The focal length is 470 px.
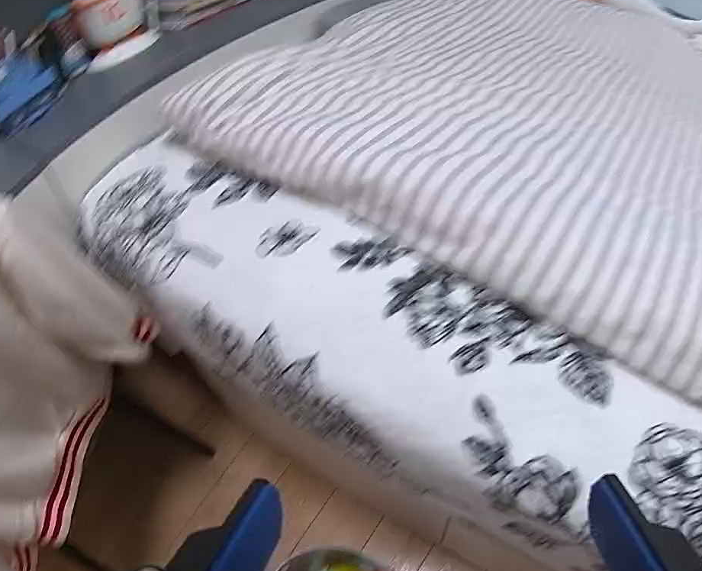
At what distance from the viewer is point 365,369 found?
434mm

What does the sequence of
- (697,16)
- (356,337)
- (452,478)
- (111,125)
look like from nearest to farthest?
1. (452,478)
2. (356,337)
3. (111,125)
4. (697,16)

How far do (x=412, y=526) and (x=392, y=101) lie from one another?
30.20 inches

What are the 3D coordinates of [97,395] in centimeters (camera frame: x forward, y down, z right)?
(60.6, 14.2, -38.0)

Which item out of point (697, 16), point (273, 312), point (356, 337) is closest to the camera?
point (356, 337)

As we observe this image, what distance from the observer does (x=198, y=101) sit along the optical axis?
2.085 ft

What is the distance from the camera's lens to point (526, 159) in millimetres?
519

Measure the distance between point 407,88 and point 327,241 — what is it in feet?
0.920

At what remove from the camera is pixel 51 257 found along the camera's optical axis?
448 millimetres

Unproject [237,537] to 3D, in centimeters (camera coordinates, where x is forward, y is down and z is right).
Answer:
(8.7, 5.2, -2.6)

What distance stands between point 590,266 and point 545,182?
126 mm

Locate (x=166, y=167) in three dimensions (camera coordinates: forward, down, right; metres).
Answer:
(0.688, -0.192, -0.294)

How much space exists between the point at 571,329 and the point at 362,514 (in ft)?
2.322

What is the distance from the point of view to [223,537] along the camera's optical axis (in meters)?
0.086

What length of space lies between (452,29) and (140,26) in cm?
69.8

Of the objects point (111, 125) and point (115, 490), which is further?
point (115, 490)

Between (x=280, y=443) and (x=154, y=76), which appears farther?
(x=280, y=443)

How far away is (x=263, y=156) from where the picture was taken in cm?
59.0

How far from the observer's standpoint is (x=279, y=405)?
578 mm

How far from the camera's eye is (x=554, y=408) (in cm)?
37.1

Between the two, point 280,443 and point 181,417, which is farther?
point 181,417

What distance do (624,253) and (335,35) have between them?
2.355 feet

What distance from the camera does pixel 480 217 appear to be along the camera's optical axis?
463 mm
